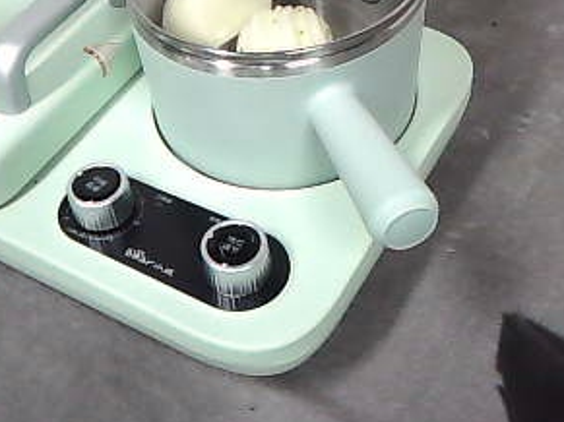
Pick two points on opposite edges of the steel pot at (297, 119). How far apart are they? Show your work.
Actual size ≈ 14.0 cm
Edge pixels: (144, 71), (418, 63)
Size in the image = sqrt((418 - 144)^2 + (71 - 63)^2) = 274 px
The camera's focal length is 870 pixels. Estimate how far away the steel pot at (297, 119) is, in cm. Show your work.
Depth = focal length * actual size / size in the image = 870 * 14.0 / 274 = 44.5 cm
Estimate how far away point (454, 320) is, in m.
0.46
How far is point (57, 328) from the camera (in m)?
0.49
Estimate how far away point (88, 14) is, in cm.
51.4
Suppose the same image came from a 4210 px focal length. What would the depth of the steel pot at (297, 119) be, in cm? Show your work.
Depth = focal length * actual size / size in the image = 4210 * 14.0 / 274 = 215.1 cm
